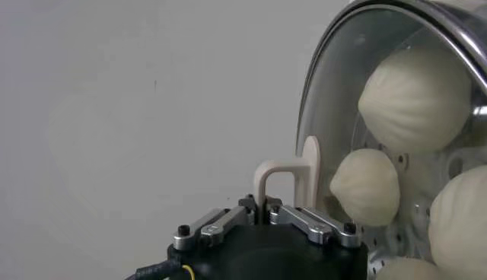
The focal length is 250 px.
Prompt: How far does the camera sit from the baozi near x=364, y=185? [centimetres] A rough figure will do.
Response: 24

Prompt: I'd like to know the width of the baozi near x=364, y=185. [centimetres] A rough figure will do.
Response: 7

